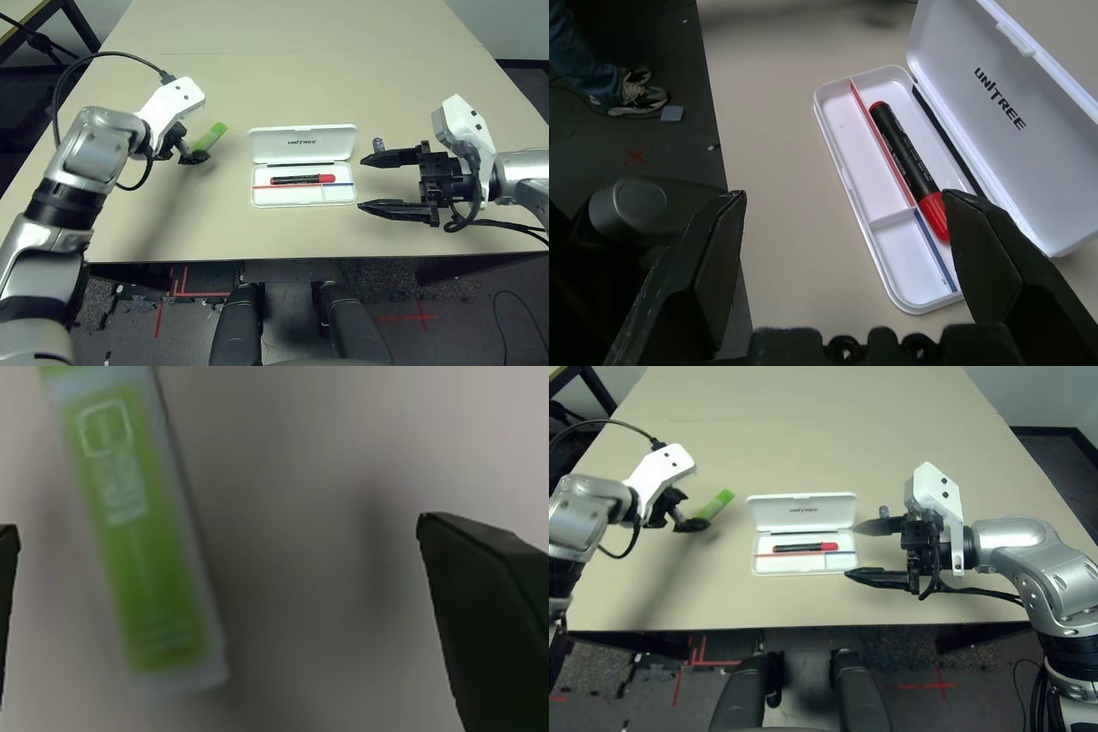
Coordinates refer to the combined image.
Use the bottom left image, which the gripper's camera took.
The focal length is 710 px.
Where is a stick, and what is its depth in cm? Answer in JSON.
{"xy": [115, 454], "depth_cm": 15.5}
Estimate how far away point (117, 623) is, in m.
0.159
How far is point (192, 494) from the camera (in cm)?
15.8
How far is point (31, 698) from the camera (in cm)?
16.7
